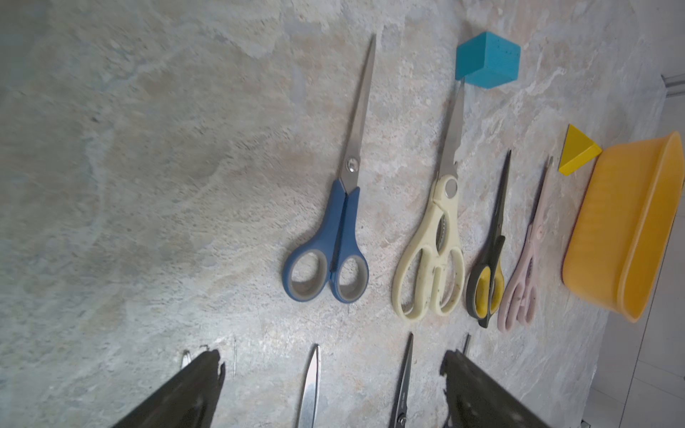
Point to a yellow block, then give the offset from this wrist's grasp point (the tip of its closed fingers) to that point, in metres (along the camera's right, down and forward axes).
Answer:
(576, 150), offset (0.307, -0.138, 0.208)

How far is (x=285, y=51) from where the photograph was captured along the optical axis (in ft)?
0.450

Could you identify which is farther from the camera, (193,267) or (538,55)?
(538,55)

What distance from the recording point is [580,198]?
36.1 cm

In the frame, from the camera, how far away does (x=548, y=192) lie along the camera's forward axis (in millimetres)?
310

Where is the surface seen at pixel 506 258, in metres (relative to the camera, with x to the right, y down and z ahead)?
(0.206, 0.038, 0.285)

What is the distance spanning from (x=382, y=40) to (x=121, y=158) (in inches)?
6.67

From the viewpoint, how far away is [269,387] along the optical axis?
16.1 centimetres

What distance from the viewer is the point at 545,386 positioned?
1.307 feet

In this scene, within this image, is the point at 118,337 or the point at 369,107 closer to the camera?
the point at 118,337

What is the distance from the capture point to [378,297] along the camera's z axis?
0.644ft

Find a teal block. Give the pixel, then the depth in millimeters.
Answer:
(489, 60), 184 millimeters

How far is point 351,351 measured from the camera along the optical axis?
19.0cm

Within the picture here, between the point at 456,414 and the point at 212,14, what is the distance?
0.633 feet

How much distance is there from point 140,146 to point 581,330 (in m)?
0.687

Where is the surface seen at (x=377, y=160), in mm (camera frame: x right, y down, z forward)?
(32, -44, 178)

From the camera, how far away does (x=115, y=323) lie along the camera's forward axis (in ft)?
0.385

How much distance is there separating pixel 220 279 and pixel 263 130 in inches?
3.29

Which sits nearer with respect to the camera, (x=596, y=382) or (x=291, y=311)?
(x=291, y=311)
